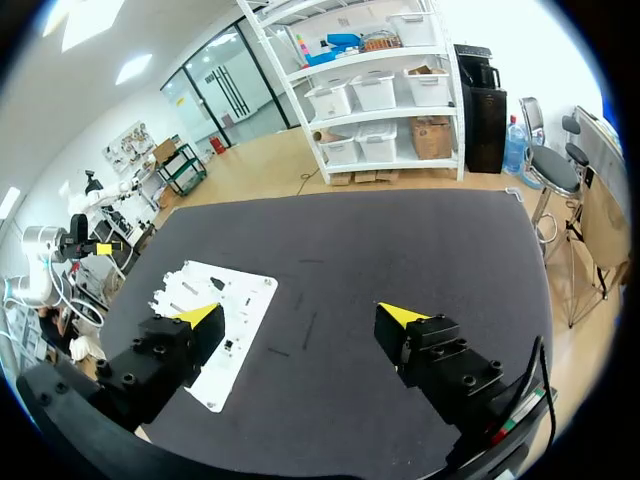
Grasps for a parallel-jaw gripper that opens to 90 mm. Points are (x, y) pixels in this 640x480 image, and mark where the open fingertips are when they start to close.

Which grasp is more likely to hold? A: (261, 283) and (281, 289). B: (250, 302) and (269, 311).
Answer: B

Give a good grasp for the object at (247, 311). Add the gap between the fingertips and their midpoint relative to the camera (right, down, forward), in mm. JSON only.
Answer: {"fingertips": [[245, 328], [273, 285]], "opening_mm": 87, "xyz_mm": [-79, 118, 322]}

